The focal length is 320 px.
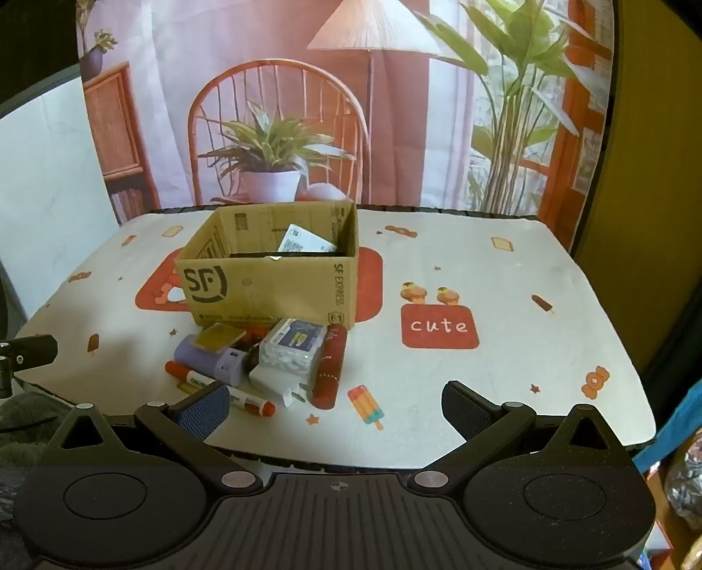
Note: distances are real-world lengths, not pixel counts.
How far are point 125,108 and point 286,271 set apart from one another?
2.278 ft

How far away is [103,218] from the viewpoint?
739 millimetres

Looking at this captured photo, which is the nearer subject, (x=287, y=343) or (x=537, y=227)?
(x=287, y=343)

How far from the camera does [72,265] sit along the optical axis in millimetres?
559

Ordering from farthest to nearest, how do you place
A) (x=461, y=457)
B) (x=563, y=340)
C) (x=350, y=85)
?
(x=350, y=85)
(x=563, y=340)
(x=461, y=457)

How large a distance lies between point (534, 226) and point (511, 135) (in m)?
0.202

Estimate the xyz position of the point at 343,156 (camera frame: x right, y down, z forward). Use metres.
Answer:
(0.018, -0.312, 0.633)

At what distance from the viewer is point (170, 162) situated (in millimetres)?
684

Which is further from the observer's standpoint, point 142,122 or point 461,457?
point 142,122

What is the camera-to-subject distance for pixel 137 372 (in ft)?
1.135

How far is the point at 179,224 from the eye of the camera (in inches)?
26.27

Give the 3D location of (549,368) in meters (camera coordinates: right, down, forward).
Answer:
(0.258, 0.074, 0.330)

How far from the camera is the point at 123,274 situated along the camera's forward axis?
524 millimetres

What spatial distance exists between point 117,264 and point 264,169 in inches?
14.79

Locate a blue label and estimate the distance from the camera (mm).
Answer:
(291, 342), 332 mm

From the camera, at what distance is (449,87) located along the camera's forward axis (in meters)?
0.492

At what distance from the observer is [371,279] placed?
0.475 metres

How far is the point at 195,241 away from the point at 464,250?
42.9 cm

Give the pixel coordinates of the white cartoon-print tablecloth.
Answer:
[505, 280]
